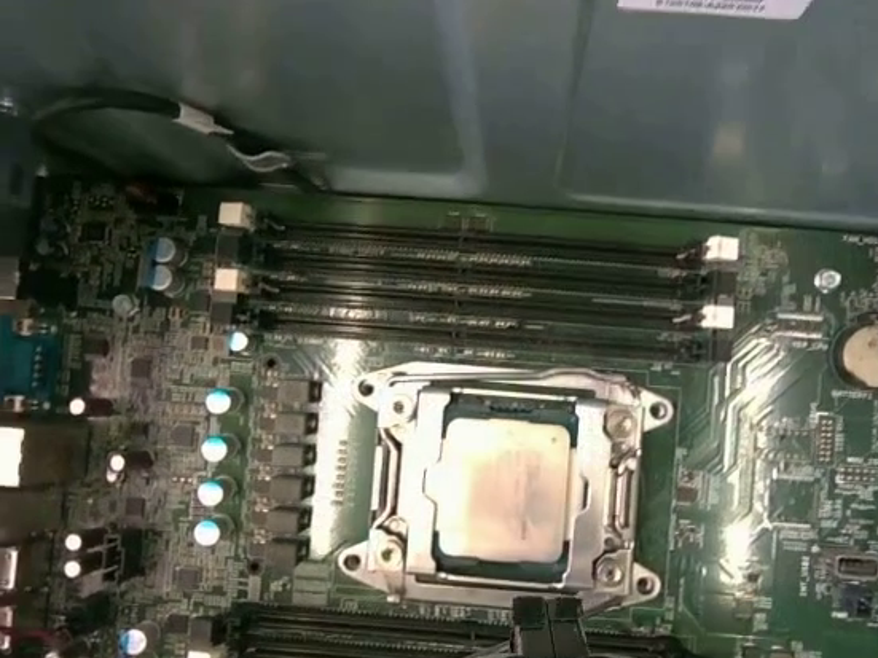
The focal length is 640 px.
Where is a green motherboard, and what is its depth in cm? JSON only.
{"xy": [797, 473], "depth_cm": 20.2}
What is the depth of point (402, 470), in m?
0.20
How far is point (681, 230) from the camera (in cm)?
20.3
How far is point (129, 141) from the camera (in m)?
0.18
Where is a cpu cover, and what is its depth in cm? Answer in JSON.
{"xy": [606, 473], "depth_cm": 19.6}
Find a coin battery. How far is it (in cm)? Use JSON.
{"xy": [875, 352], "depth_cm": 19.7}
